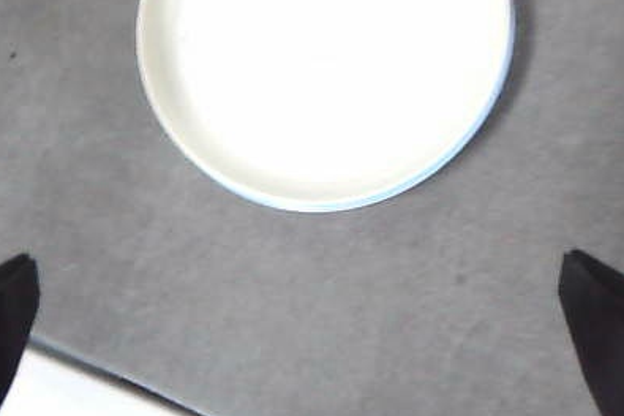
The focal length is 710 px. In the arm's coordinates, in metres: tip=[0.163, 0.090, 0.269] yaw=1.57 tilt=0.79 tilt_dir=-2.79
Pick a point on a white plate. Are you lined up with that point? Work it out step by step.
White plate: at (326, 15)
Spot straight below the gripper: (465, 338)
Gap right in the image ~ -0.064 m
Gap up in the image ~ 0.178 m
Image right, in the arm's axes = (cos(yaw), sin(yaw)) = (cos(1.57), sin(1.57)) = (0.001, 1.000)
Image up, in the arm's axes = (-sin(yaw), cos(yaw)) = (-1.000, 0.001)
Move = gap right * image right + gap up * image up = -0.064 * (0.001, 1.000) + 0.178 * (-1.000, 0.001) = (-0.178, -0.064) m
New position = tip + move = (0.163, 0.090) + (-0.178, -0.064) = (-0.015, 0.026) m
Distance to move = sqrt((-0.178)**2 + (-0.064)**2) = 0.189 m
Lined up (within 0.02 m)? 0.189 >= 0.02, so no
